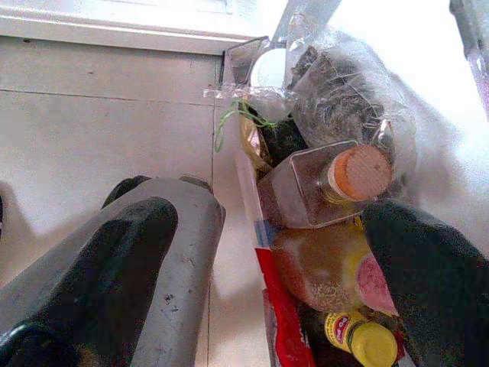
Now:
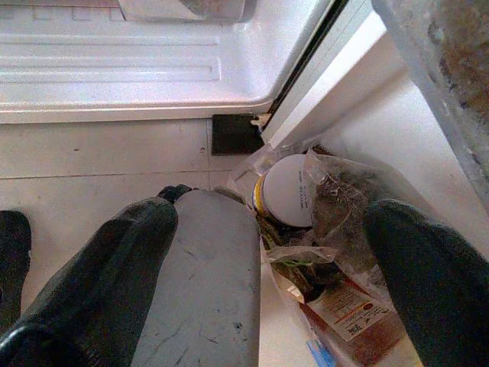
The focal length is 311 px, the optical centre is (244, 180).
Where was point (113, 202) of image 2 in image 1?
[121, 125]
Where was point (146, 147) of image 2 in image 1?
[157, 76]
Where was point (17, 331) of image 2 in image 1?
on the gripper
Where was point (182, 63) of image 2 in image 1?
out of view
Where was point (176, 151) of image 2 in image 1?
[185, 83]
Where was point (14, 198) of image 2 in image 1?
[26, 111]
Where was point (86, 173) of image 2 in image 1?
[98, 95]
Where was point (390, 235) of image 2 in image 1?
on the gripper
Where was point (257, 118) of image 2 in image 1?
hidden
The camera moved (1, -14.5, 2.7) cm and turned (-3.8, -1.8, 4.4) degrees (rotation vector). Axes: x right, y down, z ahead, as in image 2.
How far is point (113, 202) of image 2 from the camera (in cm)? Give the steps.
Same point in image 1: (121, 125)
Lens distortion: small
With the camera's turn undone = (121, 125) rotated by (3.8, 1.8, -4.4) degrees = (126, 114)
Parallax in y = 114 - 202 = -88 px
Pixels from centre = 114 - 180 = -66 px
Depth = (focal length × move down - pixels from centre × move ahead) / parallax = (311 × (-14.5) - (-66) × 2.7) / (-88) = (-4509.5 - (-178.2)) / (-88) = -4331.3 / (-88) = 49.2 cm
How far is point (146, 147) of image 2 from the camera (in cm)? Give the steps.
Same point in image 1: (157, 76)
Lens distortion: small
With the camera's turn undone = (157, 76) rotated by (3.8, 1.8, -4.4) degrees = (157, 60)
Parallax in y = 60 - 147 = -87 px
Pixels from centre = 60 - 180 = -120 px
Depth = (focal length × move down - pixels from centre × move ahead) / parallax = (311 × (-14.5) - (-120) × 2.7) / (-87) = (-4509.5 - (-324)) / (-87) = -4185.5 / (-87) = 48.1 cm
